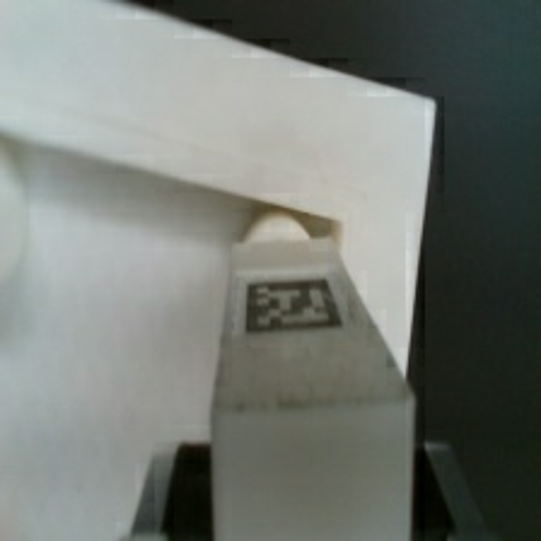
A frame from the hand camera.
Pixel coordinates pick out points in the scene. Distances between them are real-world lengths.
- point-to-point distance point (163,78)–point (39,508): 11.6cm
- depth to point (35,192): 14.4cm
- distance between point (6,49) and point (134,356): 7.3cm
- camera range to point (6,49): 11.4cm
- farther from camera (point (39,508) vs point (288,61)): point (39,508)
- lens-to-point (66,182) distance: 14.4cm
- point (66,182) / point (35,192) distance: 1.2cm
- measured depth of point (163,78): 11.8cm
